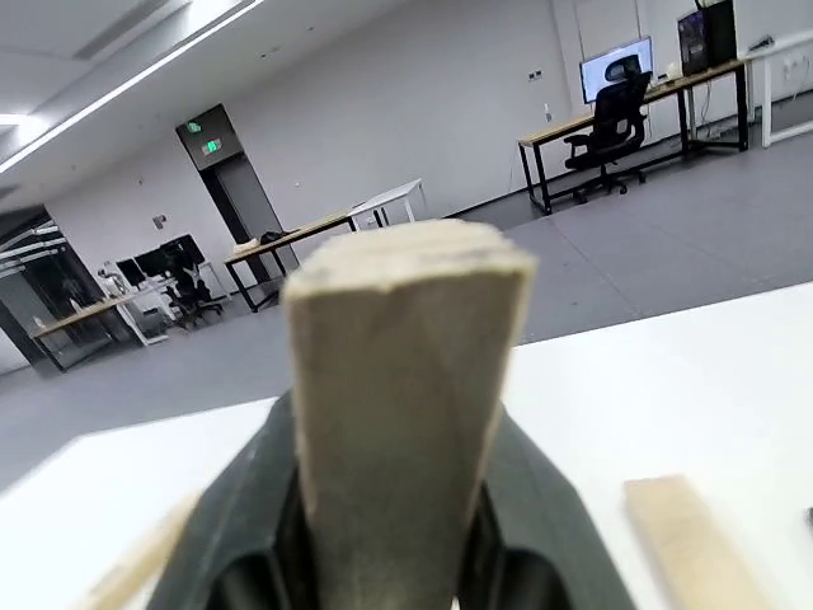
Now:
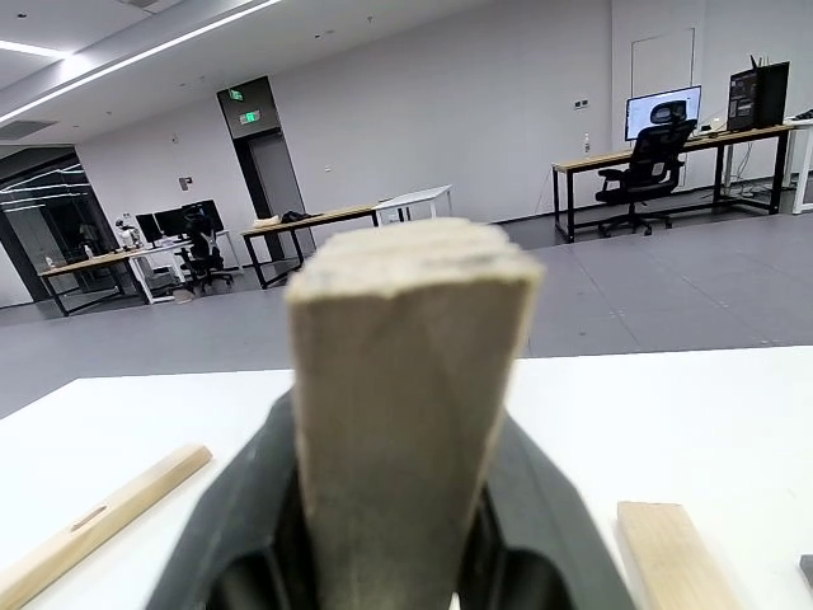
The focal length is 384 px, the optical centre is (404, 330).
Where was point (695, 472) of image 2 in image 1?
[691, 434]
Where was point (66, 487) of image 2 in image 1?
[84, 552]
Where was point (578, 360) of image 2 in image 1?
[564, 338]
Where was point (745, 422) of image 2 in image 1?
[734, 375]
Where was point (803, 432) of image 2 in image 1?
[793, 376]
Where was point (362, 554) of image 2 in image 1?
on the gripper
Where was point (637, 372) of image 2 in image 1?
[623, 342]
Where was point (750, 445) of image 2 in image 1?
[742, 397]
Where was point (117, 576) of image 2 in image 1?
out of view
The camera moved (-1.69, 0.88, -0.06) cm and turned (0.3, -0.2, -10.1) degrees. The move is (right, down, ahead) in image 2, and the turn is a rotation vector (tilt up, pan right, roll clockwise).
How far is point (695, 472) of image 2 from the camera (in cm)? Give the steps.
Match in image 1: (691, 434)
Lens distortion: small
Without the rotation = (691, 434) rotated by (-0.3, 0.2, 10.1) degrees = (671, 485)
Shift in x = 671 − 695 = -24 px
Pixels from centre = 671 − 404 = 267 px
Depth = (focal length × move right − pixels from centre × move ahead) ÷ shift = (384 × (-1.69) − 267 × (-0.06)) ÷ (-24) = (-648.96 − (-16.02)) ÷ (-24) = -632.94 ÷ (-24) = 26.4 cm
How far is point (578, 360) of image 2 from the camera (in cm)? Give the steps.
Match in image 1: (564, 338)
Lens distortion: small
Without the rotation = (564, 338) rotated by (-0.3, 0.2, 10.1) degrees = (562, 368)
Shift in x = 562 − 578 = -16 px
Pixels from centre = 562 − 404 = 158 px
Depth = (focal length × move right − pixels from centre × move ahead) ÷ shift = (384 × (-1.69) − 158 × (-0.06)) ÷ (-16) = (-648.96 − (-9.48)) ÷ (-16) = -639.48 ÷ (-16) = 40.0 cm
